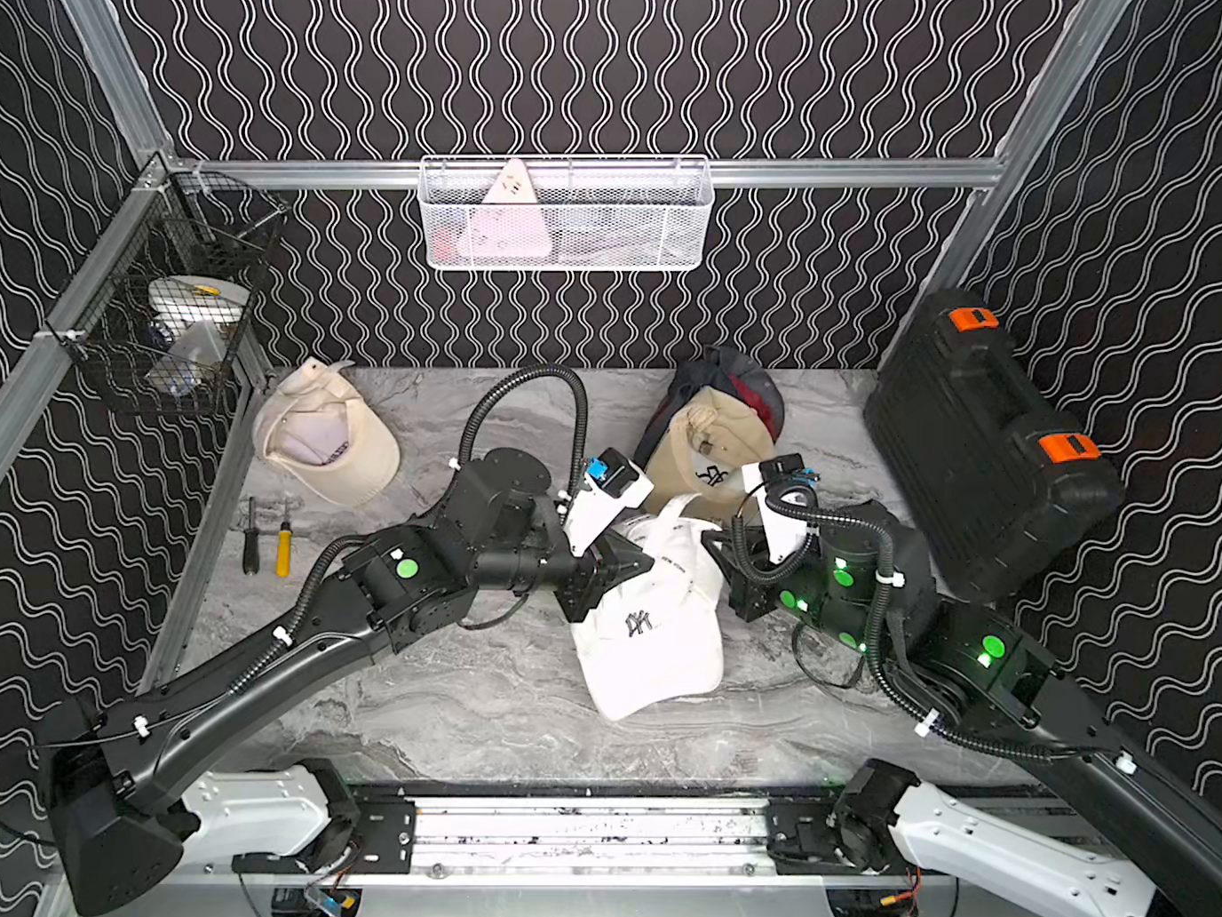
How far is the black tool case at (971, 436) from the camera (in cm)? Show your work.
Edges: (901, 482), (1041, 389)
True span ≈ 24.5 cm
Span in pixels = √((1041 - 901)² + (482 - 389)²) = 168 px
Focal length ≈ 660 px
Distance = focal length × true span / span in pixels = 660 × 24.5 / 168 = 96.2 cm
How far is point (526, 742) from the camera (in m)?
0.83
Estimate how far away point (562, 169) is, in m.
0.93
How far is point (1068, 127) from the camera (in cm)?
85.6
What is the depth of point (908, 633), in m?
0.48
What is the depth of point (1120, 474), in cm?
75.0
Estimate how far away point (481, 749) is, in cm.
82.7
